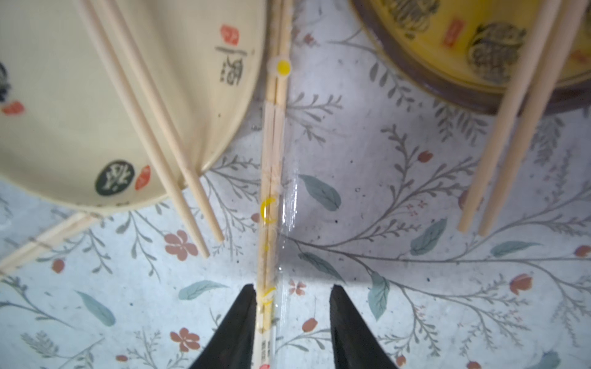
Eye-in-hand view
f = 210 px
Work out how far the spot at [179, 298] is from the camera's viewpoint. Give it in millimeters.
I'd estimate 125 mm.
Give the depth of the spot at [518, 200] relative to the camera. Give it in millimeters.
102 mm.
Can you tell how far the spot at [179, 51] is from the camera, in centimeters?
Somewhere near 8.9 cm.
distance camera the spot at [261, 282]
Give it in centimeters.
That's 11.9 cm.
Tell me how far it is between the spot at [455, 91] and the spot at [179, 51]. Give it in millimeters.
Somewhere around 112 mm.
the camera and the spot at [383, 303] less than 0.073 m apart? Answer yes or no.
No
